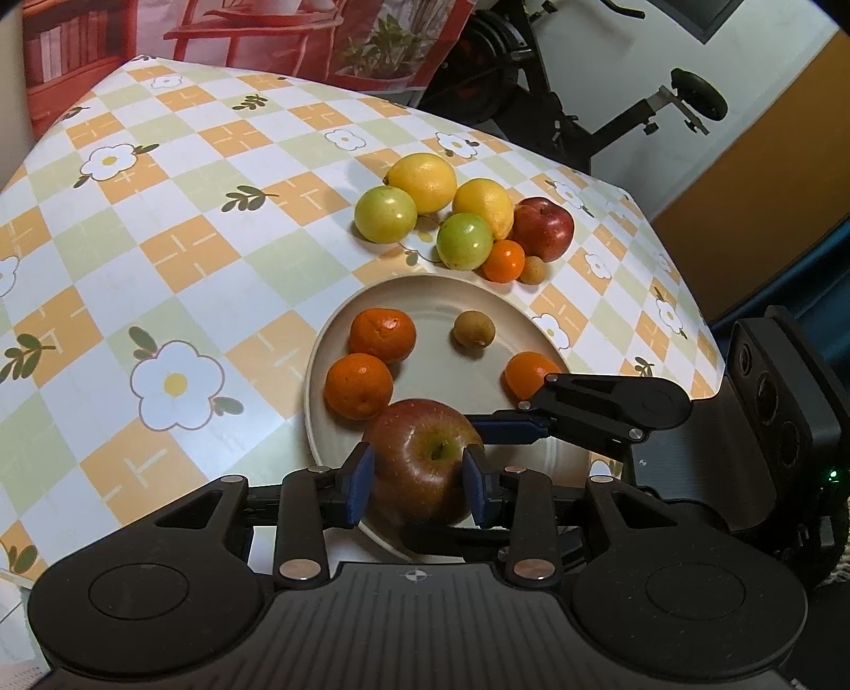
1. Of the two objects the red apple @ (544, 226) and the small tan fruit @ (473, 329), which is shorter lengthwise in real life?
the small tan fruit
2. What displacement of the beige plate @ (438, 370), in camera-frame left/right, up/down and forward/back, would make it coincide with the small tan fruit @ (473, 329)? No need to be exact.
2 centimetres right, 3 centimetres up and 0 centimetres forward
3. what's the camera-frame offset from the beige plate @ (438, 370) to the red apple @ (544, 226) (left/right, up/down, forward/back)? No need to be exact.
10 centimetres right, 13 centimetres up and 6 centimetres forward
